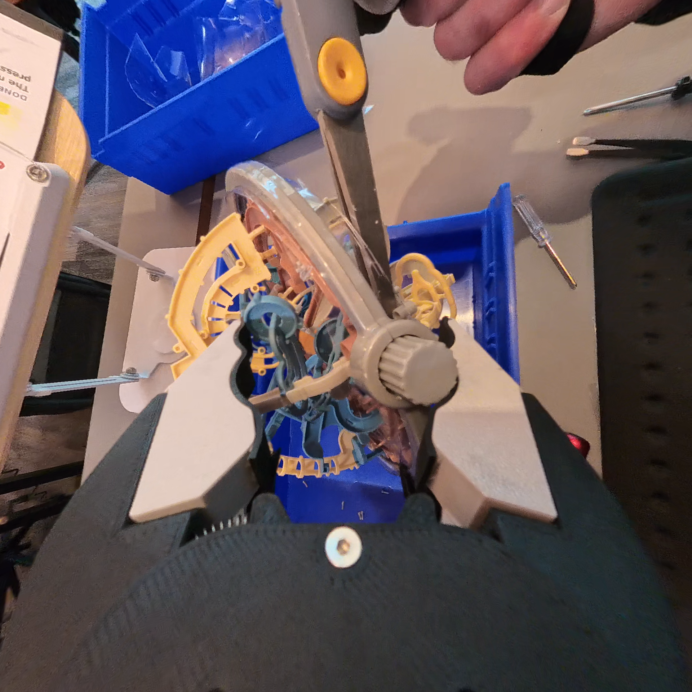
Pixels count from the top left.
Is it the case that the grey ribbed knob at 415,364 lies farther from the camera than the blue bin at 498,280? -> no
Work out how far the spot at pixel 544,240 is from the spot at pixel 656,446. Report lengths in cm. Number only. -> 17.0
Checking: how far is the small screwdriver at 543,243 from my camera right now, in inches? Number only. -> 9.7
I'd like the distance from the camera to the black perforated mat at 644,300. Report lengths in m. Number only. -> 0.207
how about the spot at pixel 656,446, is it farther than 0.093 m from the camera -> yes
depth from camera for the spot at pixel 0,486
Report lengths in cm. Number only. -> 132.9
